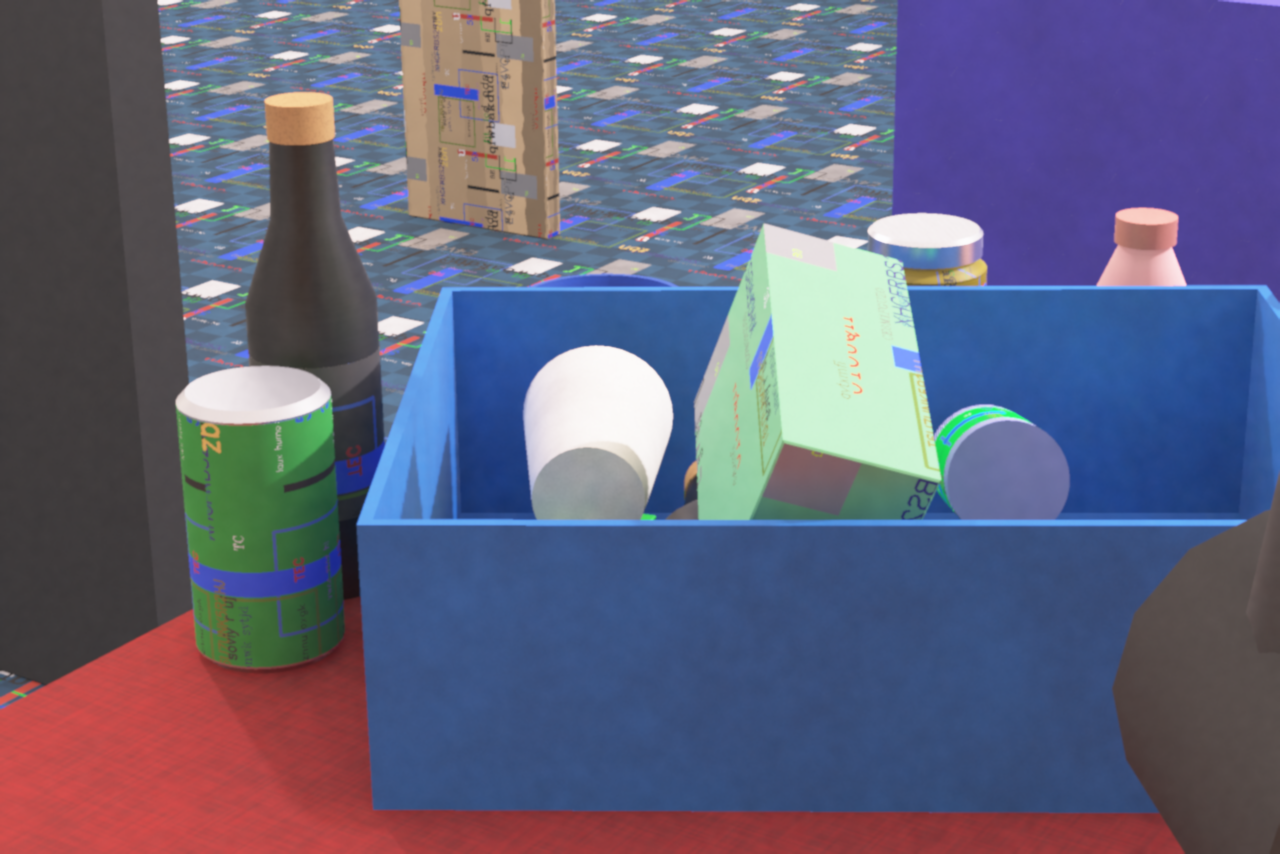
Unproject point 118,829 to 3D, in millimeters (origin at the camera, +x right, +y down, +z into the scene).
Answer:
(-200, 155, 917)

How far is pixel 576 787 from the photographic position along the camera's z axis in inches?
36.29

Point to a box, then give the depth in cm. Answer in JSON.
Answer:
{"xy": [815, 392], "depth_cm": 91.3}

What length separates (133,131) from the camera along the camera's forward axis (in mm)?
2153

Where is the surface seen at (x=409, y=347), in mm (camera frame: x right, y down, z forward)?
(-332, -115, 3438)

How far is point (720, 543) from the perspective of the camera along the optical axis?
2.901 ft

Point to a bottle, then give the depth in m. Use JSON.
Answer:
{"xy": [999, 466], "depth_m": 1.029}

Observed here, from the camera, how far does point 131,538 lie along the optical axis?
2285 millimetres

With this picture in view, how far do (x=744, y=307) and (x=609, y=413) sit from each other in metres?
0.104

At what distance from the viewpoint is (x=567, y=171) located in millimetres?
4386

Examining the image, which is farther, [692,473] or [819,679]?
[692,473]

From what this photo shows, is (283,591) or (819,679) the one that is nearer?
(819,679)

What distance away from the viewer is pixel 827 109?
15.870 feet

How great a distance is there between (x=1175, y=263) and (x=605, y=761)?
1.415 ft

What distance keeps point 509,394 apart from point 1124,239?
31.1 cm

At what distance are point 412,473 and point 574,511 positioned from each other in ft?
0.288

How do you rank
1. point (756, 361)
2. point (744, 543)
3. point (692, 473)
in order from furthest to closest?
1. point (692, 473)
2. point (756, 361)
3. point (744, 543)

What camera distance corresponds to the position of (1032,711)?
905mm

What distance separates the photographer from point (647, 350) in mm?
1170
